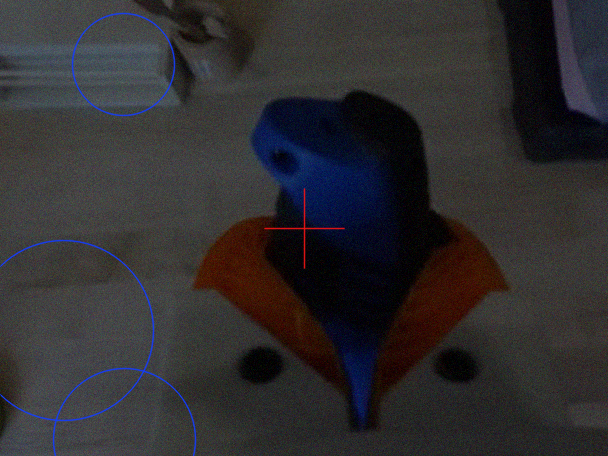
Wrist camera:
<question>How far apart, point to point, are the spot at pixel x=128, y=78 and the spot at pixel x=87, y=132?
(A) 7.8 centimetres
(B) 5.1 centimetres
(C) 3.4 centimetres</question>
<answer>A</answer>
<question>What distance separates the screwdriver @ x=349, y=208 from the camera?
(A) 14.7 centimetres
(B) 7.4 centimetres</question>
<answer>A</answer>
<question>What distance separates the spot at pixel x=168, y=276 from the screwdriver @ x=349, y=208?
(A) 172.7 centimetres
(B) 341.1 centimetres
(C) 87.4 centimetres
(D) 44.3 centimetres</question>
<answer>D</answer>
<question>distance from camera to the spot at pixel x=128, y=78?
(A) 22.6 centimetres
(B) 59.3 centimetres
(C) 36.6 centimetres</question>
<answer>B</answer>
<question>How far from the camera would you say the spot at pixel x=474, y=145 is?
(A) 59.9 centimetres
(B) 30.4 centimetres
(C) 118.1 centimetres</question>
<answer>A</answer>
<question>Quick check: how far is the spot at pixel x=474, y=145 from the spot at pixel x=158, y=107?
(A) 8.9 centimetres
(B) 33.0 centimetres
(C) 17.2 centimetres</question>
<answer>B</answer>
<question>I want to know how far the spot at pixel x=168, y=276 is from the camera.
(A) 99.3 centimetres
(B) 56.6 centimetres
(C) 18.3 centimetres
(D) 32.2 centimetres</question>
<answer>B</answer>
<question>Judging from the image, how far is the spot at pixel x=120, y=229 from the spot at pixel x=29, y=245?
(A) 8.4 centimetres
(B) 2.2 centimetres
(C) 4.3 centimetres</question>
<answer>A</answer>
